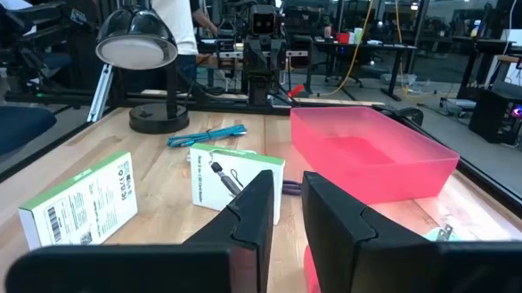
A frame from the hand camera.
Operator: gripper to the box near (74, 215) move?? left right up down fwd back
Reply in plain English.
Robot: 19cm to the left, 11cm down and 13cm forward, relative to the hand.
